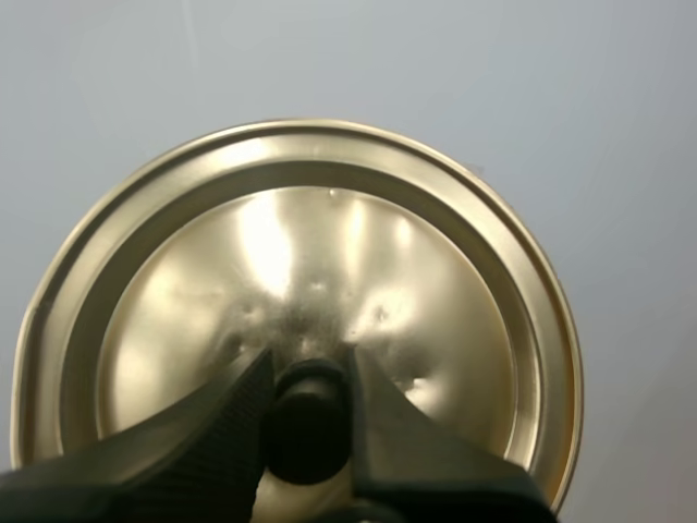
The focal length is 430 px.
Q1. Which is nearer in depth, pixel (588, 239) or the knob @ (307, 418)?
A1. the knob @ (307, 418)

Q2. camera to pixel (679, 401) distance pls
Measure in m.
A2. 0.424 metres

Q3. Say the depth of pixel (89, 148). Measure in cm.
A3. 30.2 centimetres

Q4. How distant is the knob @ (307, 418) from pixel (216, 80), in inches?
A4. 10.5 inches

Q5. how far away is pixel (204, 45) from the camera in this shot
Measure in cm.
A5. 28.9 centimetres

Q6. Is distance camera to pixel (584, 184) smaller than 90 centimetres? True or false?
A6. true

